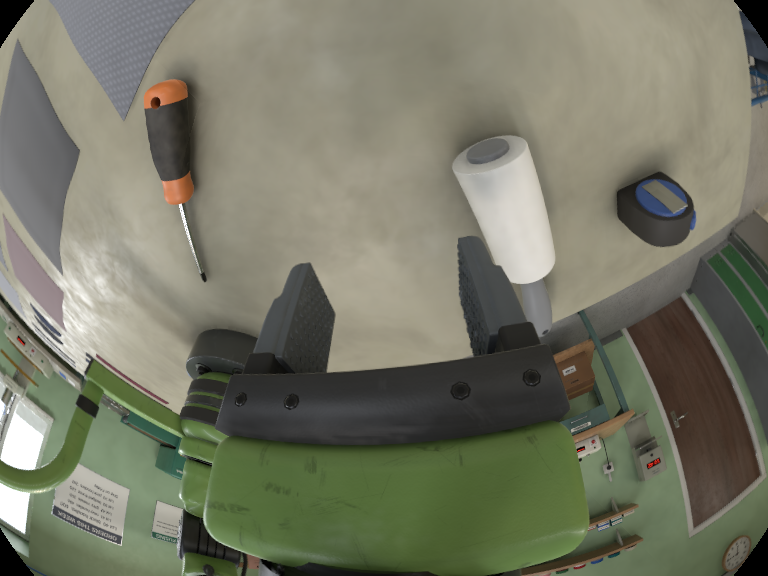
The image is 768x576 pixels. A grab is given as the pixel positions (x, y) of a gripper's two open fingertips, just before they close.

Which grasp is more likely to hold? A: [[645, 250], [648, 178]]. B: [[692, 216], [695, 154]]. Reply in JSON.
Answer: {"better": "A", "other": "misses"}

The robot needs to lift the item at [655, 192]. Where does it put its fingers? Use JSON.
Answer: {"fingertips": [[634, 246], [686, 179]]}

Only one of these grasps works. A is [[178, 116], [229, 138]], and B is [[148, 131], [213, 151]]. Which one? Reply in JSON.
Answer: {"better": "B", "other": "finger_hits_object"}

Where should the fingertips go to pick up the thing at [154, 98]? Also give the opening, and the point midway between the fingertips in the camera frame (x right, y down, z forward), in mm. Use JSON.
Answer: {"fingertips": [[156, 180], [212, 128]], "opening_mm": 80, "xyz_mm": [-160, -104, 155]}

